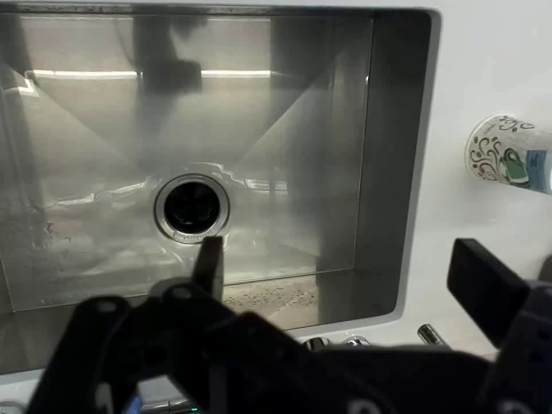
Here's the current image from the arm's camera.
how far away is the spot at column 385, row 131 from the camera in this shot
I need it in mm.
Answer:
627 mm, roughly.
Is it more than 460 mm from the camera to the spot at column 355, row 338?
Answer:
Yes.
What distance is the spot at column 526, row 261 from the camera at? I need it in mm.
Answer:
Around 655 mm.
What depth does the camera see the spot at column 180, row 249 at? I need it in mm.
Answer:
I'd say 681 mm.
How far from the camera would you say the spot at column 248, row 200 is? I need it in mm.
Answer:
It's roughly 683 mm from the lens.
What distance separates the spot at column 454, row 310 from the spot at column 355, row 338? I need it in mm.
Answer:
About 161 mm apart.
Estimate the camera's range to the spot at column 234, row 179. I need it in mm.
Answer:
The depth is 665 mm.
